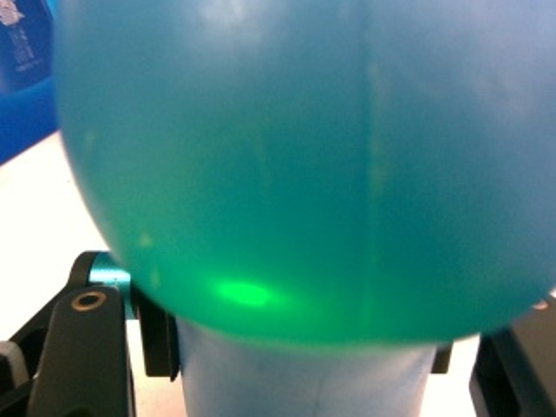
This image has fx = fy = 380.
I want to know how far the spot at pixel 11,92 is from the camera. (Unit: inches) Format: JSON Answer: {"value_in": 10.4}
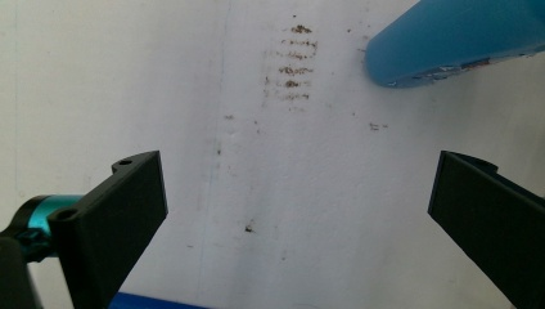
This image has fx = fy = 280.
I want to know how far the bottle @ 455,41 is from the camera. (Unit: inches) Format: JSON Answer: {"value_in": 4.8}
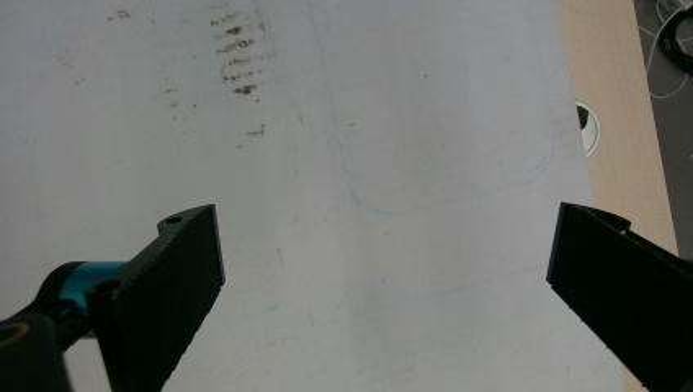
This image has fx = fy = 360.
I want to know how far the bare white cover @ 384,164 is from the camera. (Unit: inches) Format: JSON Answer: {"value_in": 11.1}
